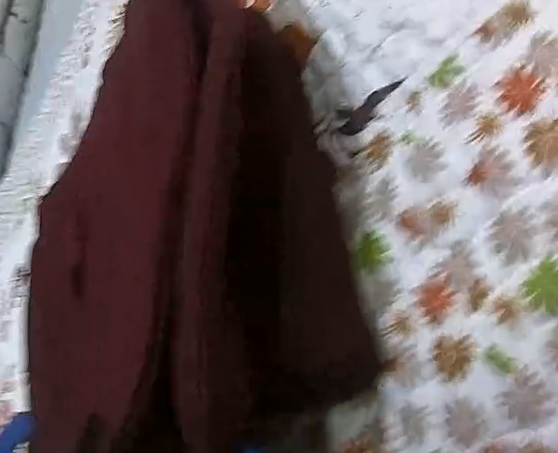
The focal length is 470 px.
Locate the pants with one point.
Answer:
(193, 242)

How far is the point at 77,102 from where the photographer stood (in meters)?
0.630

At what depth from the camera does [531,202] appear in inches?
4.86

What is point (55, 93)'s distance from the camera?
0.785 m

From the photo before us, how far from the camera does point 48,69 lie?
0.922 metres

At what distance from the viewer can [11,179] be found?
0.962 m

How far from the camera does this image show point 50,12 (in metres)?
1.010

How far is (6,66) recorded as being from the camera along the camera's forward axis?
3.423ft

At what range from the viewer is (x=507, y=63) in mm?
138

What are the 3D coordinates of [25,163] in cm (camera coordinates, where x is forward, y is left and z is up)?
(88.7, 52.0, 15.2)
